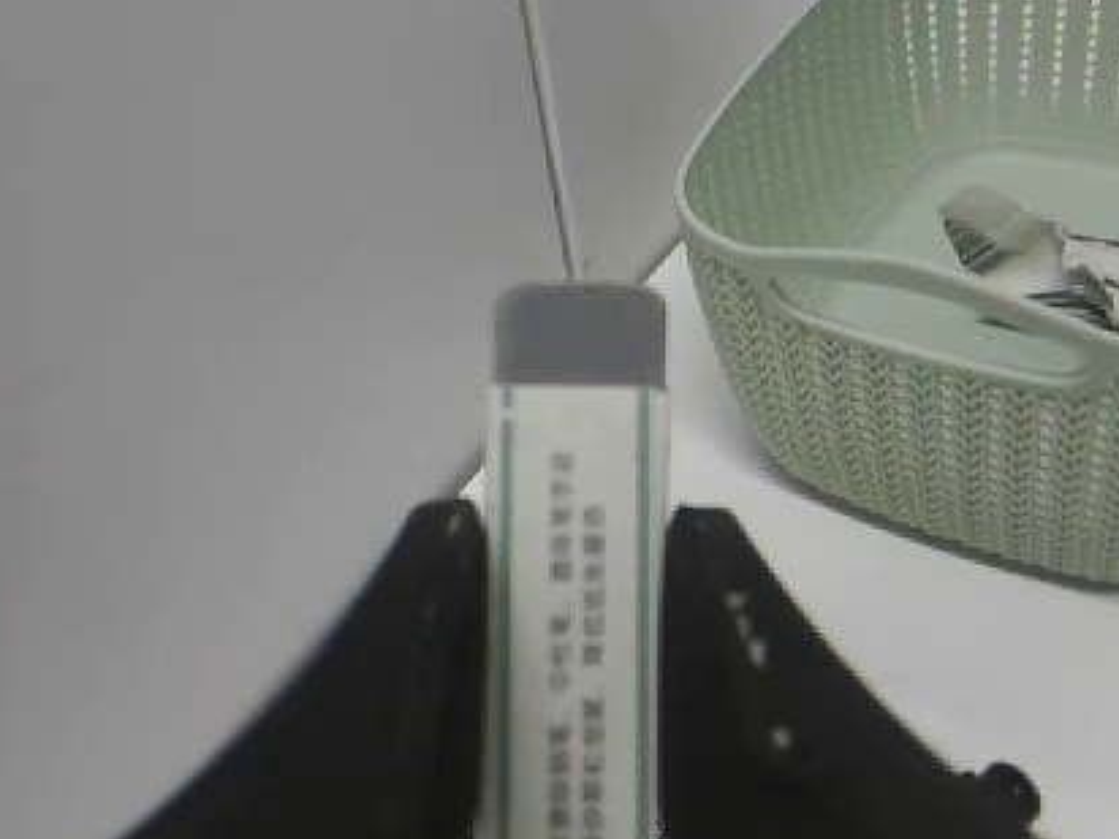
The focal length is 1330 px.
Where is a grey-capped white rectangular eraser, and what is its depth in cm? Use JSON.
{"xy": [574, 598], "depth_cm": 10.3}
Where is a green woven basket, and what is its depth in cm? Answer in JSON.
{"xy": [976, 384], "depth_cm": 29.5}
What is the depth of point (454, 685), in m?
0.092
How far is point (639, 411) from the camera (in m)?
0.106
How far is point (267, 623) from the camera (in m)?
0.338
